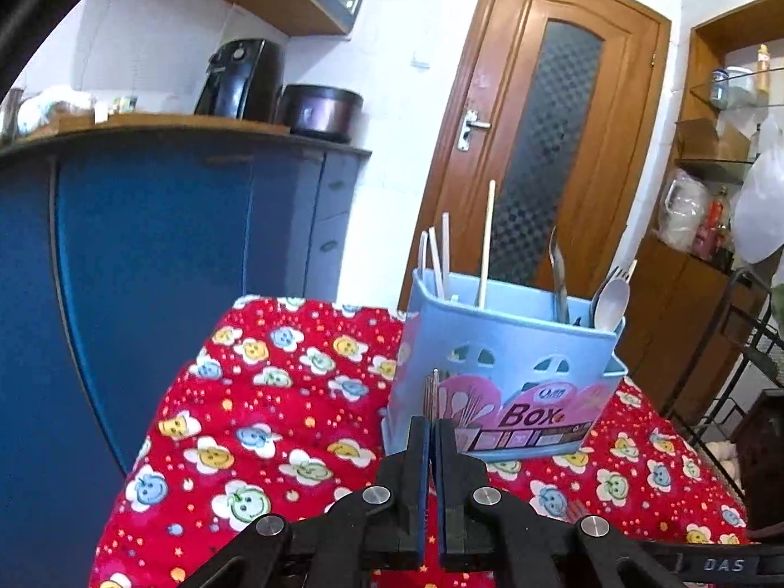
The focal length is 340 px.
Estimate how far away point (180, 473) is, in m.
0.17
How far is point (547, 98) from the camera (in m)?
1.11
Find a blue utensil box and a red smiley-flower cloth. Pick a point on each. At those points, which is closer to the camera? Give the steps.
Blue utensil box: pixel (527, 382), depth ≈ 22.9 cm
Red smiley-flower cloth: pixel (270, 422), depth ≈ 25.8 cm
Depths: 22.9 < 25.8
Answer: blue utensil box
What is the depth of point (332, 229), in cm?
122.3
